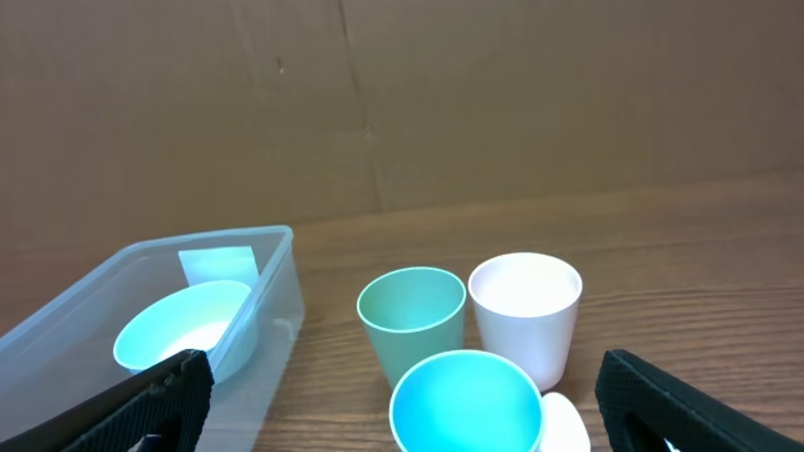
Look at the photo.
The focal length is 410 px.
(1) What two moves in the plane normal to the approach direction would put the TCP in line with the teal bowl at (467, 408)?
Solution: Adjust 0.041 meters to the right and 0.130 meters down.
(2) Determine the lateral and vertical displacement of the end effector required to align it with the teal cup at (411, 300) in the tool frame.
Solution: In gripper coordinates, pointing the fingers straight at the teal cup at (411, 300) calls for a shift of 0.009 meters to the right and 0.123 meters down.
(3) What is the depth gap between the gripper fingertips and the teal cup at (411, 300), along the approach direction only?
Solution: Still 0.204 meters.
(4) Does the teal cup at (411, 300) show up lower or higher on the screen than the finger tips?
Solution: The teal cup at (411, 300) is higher in the camera image.
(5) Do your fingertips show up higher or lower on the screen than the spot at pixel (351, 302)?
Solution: In the picture, the fingertips appear lower than the spot at pixel (351, 302).
